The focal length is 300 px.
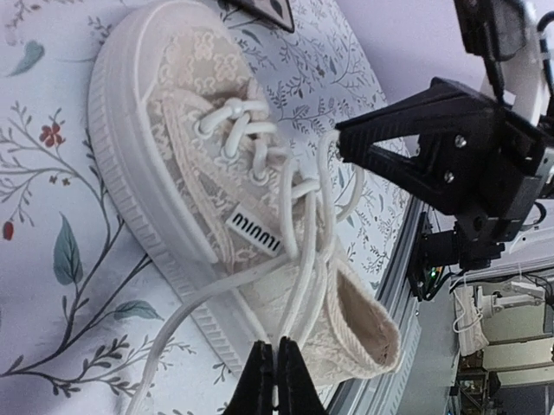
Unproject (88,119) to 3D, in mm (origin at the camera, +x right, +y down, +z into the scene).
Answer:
(-91, -41, 122)

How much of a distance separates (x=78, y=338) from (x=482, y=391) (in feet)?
12.559

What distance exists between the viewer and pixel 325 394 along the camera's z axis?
8.46 inches

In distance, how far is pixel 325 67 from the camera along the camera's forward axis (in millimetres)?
355

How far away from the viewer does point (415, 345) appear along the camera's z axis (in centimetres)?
39.5

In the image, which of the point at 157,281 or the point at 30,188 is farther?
the point at 157,281

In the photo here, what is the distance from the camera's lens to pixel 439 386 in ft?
1.606

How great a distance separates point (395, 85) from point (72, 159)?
1.988ft

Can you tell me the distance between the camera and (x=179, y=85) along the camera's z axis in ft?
0.432

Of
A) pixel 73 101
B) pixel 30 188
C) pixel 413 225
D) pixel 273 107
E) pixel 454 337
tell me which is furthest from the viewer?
pixel 454 337

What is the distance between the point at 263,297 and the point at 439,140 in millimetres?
122

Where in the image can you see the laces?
[303,251]

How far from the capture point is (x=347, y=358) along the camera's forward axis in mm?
125

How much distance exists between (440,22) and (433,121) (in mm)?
521

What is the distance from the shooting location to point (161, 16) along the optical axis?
0.115m

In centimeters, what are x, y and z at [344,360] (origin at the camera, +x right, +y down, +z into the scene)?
(3.3, 7.5, 12.5)

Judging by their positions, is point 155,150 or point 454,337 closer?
point 155,150

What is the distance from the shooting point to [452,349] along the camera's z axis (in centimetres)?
61.6
